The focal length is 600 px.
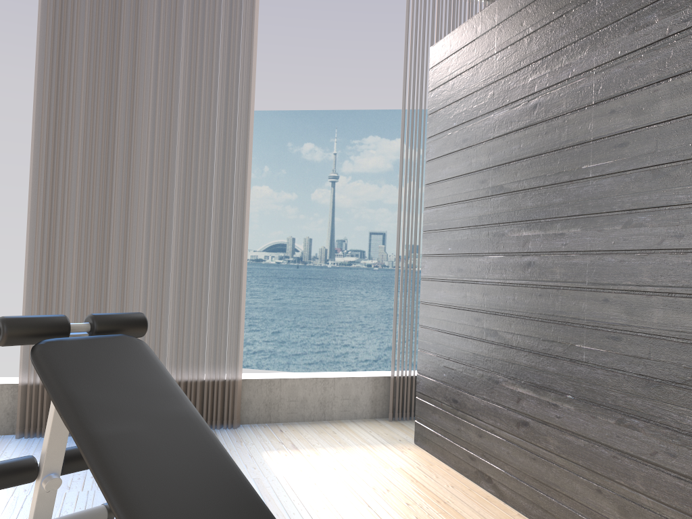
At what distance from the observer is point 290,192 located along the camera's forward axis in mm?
33709

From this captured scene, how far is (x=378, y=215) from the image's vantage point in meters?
32.8

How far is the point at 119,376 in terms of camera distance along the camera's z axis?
1652 mm

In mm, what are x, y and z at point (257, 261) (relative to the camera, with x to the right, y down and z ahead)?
(-5042, 96, 34003)

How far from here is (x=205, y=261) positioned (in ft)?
10.8

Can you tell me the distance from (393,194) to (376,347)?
8365 millimetres

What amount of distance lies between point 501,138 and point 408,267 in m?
30.0

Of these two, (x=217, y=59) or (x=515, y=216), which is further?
(x=217, y=59)

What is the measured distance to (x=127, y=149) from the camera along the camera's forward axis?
319 cm

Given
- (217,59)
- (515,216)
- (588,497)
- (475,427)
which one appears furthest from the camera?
(217,59)

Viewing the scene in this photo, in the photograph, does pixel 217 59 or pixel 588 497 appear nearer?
pixel 588 497

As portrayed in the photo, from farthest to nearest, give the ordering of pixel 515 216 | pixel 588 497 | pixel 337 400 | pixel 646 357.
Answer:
1. pixel 337 400
2. pixel 515 216
3. pixel 588 497
4. pixel 646 357

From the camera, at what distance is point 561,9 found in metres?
2.23

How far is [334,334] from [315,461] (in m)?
30.4

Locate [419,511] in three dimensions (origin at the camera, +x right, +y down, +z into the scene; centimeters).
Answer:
(28, 97, 230)

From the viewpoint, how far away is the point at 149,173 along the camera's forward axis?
10.6ft

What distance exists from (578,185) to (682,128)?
1.43 ft

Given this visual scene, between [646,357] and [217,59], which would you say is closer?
[646,357]

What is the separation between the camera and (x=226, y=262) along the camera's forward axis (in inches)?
132

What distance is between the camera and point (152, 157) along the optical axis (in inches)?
128

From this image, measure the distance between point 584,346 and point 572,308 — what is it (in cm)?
14

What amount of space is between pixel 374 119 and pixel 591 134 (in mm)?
31751

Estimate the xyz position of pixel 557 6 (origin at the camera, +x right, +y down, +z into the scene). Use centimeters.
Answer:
(80, -95, 225)
